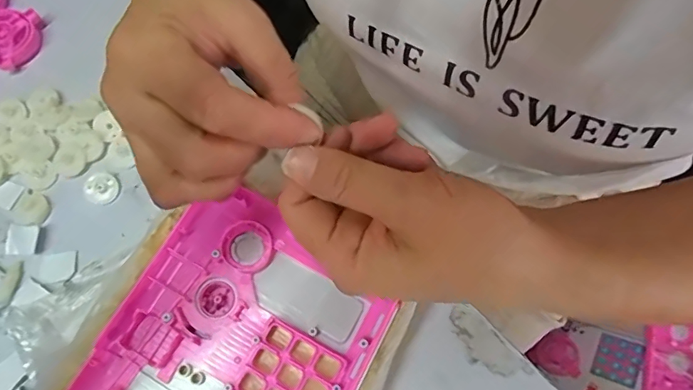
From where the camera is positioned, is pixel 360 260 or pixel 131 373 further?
pixel 131 373

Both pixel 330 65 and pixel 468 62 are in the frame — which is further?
pixel 330 65

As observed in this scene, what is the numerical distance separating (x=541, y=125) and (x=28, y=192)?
33.2 centimetres

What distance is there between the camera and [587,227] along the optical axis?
0.736 feet

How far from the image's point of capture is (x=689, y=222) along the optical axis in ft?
0.760

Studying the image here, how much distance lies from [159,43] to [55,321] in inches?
7.86

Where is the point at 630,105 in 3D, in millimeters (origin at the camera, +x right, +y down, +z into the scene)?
(117, -37, 209)

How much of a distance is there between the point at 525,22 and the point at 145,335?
0.247m

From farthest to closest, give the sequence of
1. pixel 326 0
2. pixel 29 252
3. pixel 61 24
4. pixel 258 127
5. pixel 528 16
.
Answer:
pixel 61 24 > pixel 29 252 > pixel 326 0 > pixel 528 16 > pixel 258 127

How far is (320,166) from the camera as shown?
0.188m

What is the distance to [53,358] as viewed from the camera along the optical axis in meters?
0.257

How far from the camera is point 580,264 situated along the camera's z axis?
197 mm

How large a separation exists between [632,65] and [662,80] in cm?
1.4

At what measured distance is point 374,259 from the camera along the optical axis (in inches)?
7.70

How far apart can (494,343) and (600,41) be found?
0.190 meters

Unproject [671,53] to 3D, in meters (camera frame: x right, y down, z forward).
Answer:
(0.119, -0.052, 0.187)

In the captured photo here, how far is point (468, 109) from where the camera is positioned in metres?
0.253

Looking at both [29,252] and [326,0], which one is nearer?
[326,0]

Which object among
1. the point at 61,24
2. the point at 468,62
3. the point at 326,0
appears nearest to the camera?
the point at 468,62

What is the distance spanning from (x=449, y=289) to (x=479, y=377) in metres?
0.131

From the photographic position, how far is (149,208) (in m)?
0.319

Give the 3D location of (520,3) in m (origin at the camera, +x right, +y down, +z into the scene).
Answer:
(0.071, -0.079, 0.202)

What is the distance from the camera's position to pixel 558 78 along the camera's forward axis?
0.680 feet
